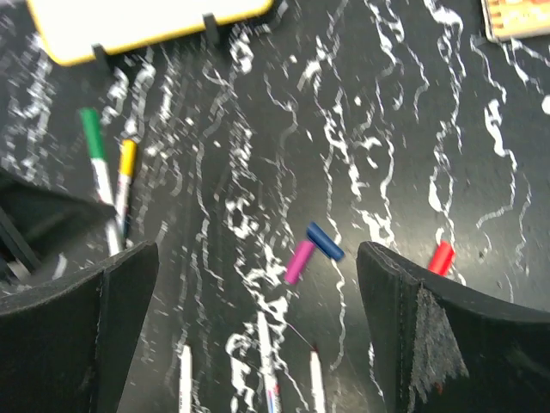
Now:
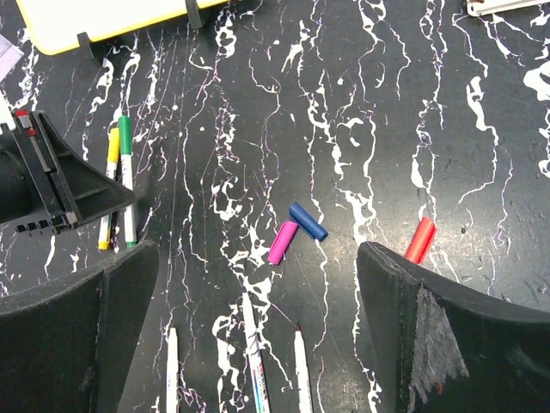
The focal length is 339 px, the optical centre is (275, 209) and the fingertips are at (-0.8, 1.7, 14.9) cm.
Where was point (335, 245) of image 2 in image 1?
[352, 266]
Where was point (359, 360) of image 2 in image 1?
[376, 382]
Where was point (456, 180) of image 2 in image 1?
[474, 204]
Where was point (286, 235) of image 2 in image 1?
[303, 255]
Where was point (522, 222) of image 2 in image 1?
[540, 249]
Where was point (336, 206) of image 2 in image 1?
[353, 227]
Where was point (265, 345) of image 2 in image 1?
[280, 365]
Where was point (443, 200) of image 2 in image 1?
[461, 224]
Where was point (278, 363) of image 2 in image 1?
[293, 384]
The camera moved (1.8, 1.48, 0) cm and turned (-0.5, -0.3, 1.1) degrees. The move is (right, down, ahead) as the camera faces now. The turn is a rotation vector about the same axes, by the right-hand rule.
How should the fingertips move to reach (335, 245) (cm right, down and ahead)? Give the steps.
Same point in image 1: (352, 266)
Lens distortion: small
Corrected for the turn = (352, 266) rotated by (0.5, 0.3, -1.1) degrees = (355, 262)
Parallax in x = 355 - 335 = 20 px
Pixels from centre = 355 - 275 = 80 px
Depth = (focal length * move right - pixels from centre * move ahead) / parallax = (339 * 1.8 - 80 * 0) / 20 = (610.2 - 0) / 20 = 610.2 / 20 = 30.5 cm
Right of the camera = (x - centre x) * depth / focal length = (335 - 275) * 30.5 / 339 = 5.4 cm
Down from the camera = (y - centre y) * depth / focal length = (245 - 209) * 30.5 / 339 = 3.2 cm
Offset = (right, down, depth) - fingertips = (5.4, 3.2, 30.5) - (-0.8, 1.7, 14.9) = (6.2, 1.5, 15.6) cm
Between the fingers? no
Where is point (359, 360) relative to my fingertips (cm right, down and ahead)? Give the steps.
Same point in image 1: (376, 382)
Lens distortion: small
Corrected for the turn = (376, 382) rotated by (0.5, 0.3, -1.1) degrees = (381, 377)
Parallax in x = 381 - 359 = 22 px
Pixels from centre = 381 - 275 = 106 px
Depth = (focal length * move right - pixels from centre * move ahead) / parallax = (339 * 1.8 - 106 * 0) / 22 = (610.2 - 0) / 22 = 610.2 / 22 = 27.7 cm
Right of the camera = (x - centre x) * depth / focal length = (359 - 275) * 27.7 / 339 = 6.9 cm
Down from the camera = (y - centre y) * depth / focal length = (360 - 209) * 27.7 / 339 = 12.3 cm
Offset = (right, down, depth) - fingertips = (6.9, 12.3, 27.7) - (-0.8, 1.7, 14.9) = (7.7, 10.6, 12.8) cm
Between the fingers? no
